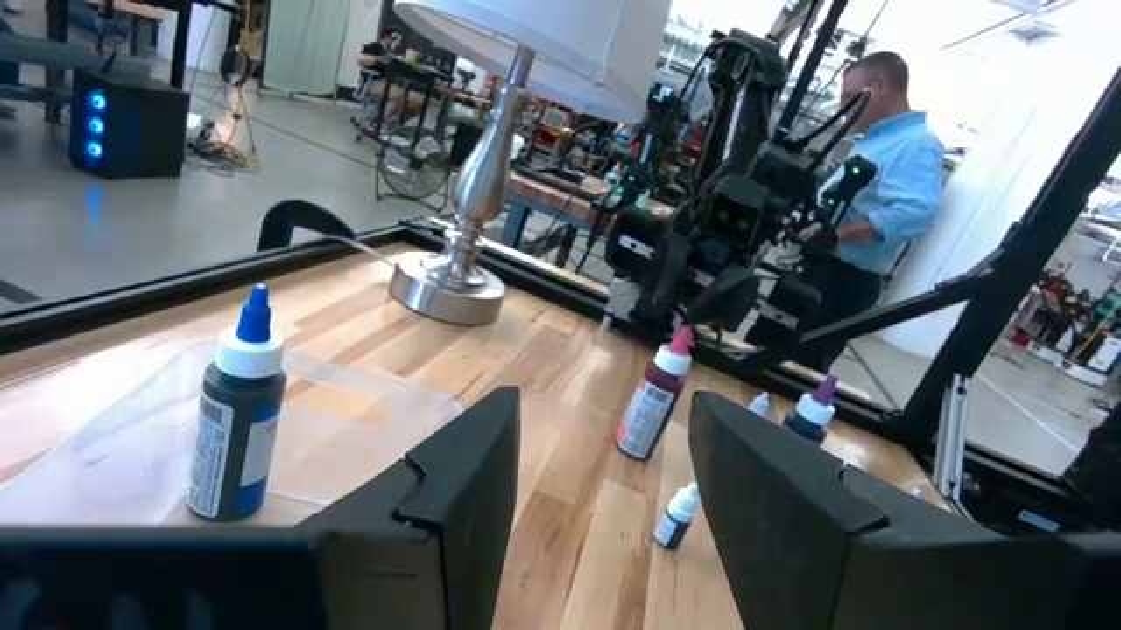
Determine the length of the pink-topped bottle at (655,396). I'd put the pink-topped bottle at (655,396) at 119 mm.
How wide is the pink-topped bottle at (655,396), so I know how far to open the claw? 35 mm, roughly.
If you stretched a string from the blue-topped bottle at (242,378) straight to the pink-topped bottle at (655,396), how long would it be? My estimate is 306 mm.
Tell me: the pink-topped bottle at (655,396) or the blue-topped bottle at (242,378), which is nearer the camera? Going with the blue-topped bottle.
